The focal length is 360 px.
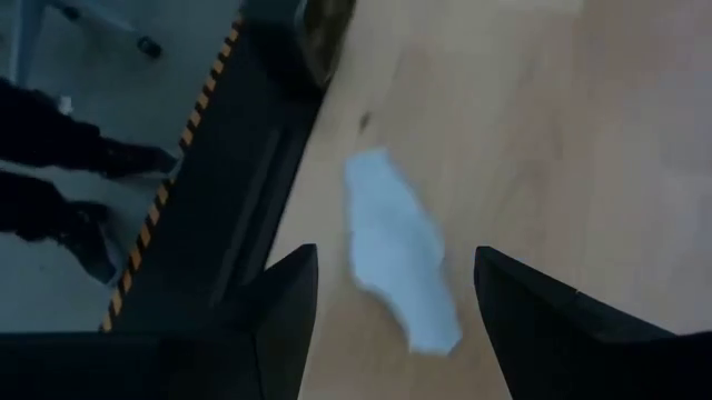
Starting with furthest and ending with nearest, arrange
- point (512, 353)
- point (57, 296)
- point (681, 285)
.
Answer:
point (57, 296) → point (681, 285) → point (512, 353)

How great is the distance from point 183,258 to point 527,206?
0.540 ft

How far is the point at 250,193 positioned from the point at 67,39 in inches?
61.62

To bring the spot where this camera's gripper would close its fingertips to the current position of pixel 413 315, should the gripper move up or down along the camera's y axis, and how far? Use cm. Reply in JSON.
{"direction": "down", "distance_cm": 3.0}

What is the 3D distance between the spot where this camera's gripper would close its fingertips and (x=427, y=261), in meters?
0.055

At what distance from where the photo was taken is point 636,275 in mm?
154

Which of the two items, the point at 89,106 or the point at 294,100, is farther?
the point at 89,106

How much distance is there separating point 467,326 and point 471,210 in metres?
0.051

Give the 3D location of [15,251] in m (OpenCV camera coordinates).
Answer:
(-1.042, 0.151, 1.082)

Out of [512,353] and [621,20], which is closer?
[512,353]

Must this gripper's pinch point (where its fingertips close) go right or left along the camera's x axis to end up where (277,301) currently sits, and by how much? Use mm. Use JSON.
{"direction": "left", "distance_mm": 27}

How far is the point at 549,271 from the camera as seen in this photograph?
15.7 cm

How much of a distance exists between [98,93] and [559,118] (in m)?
1.434

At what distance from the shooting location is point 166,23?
1.238m

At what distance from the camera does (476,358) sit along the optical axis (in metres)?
0.151

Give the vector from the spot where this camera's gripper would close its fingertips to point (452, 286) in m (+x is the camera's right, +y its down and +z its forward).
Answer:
(0.030, 0.019, 0.050)

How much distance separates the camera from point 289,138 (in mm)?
185

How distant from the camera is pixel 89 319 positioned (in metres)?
0.998

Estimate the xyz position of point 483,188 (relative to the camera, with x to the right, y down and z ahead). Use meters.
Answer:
(0.058, -0.006, 0.170)

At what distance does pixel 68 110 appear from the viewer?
3.887ft

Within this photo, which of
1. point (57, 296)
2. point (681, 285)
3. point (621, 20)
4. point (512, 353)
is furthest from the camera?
point (57, 296)

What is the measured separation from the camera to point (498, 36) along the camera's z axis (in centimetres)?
19.1

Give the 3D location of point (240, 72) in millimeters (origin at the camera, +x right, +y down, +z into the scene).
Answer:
(-65, -71, 197)

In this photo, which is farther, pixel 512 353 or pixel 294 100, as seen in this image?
pixel 294 100

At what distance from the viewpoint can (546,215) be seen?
0.164m

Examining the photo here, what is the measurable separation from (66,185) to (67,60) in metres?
0.463

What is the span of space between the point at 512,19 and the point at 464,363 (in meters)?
0.176
